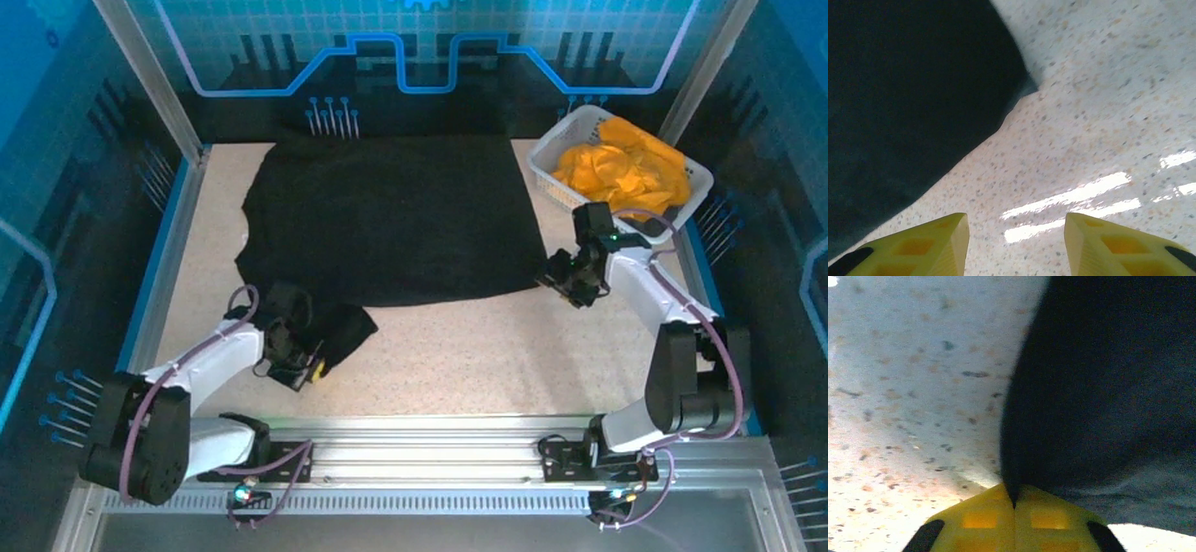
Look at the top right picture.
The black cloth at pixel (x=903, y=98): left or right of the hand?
left
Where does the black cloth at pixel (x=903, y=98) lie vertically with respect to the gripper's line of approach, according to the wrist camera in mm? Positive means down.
-23
